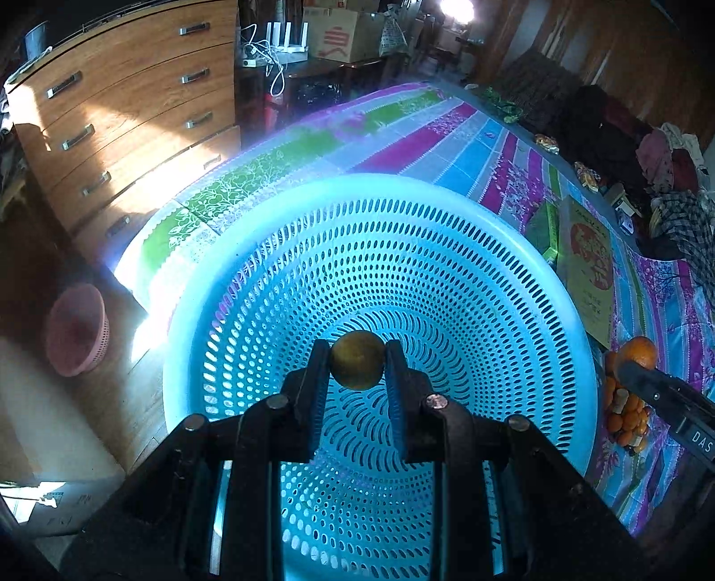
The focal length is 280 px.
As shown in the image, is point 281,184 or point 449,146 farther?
point 449,146

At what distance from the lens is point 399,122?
55.2cm

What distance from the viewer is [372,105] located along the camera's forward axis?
0.571m

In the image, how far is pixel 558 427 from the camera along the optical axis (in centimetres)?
18.0

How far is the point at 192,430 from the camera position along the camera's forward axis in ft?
0.202

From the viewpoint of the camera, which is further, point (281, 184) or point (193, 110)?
point (193, 110)

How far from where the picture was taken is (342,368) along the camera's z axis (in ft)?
0.369

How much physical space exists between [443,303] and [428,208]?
105mm

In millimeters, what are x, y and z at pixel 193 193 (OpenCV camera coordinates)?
(-218, -124, 314)

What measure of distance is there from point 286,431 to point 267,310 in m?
0.154

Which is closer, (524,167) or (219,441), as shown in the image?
(219,441)

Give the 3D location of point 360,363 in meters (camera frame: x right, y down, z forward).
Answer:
(0.003, 0.033, 0.112)

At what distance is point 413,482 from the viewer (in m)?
0.197

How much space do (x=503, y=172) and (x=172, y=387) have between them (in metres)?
0.734

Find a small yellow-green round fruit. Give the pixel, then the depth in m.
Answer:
[357, 365], 0.112 m

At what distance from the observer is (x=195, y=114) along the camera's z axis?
0.705 metres

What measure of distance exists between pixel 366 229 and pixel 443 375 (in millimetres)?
169

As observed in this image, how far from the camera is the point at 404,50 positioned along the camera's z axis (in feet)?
4.517
